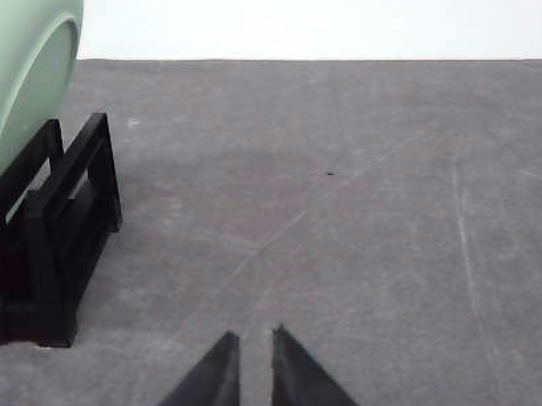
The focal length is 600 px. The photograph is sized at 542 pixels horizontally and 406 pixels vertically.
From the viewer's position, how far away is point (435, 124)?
548mm

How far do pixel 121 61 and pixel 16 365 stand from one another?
0.480 meters

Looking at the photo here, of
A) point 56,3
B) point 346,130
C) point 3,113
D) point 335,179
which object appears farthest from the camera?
point 346,130

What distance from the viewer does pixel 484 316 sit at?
323 millimetres

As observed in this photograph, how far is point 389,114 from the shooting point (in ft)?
1.859

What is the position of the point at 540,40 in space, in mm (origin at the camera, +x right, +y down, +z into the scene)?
(305, -185, 696)

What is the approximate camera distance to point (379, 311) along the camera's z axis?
0.325 m

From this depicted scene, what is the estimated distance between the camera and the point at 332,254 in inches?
14.58

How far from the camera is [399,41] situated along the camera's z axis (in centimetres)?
69.5

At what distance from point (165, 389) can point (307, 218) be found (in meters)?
0.168

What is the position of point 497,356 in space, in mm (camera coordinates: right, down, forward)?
(110, 75, 297)

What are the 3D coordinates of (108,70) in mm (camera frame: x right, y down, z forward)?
(-181, -147, 667)

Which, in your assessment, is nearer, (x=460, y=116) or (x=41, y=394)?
(x=41, y=394)

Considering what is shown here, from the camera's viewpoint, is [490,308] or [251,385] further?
[490,308]

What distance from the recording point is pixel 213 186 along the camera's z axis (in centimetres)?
44.2

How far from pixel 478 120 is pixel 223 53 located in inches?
11.88

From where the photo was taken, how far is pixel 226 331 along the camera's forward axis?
1.014 ft

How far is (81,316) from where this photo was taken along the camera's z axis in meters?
0.318

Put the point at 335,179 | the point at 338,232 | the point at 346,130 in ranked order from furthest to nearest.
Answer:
the point at 346,130
the point at 335,179
the point at 338,232

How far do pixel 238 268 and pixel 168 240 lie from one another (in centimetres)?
5.4

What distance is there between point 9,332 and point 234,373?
0.231 metres

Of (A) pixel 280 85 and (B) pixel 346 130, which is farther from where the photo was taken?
(A) pixel 280 85

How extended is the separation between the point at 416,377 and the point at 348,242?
0.375 ft
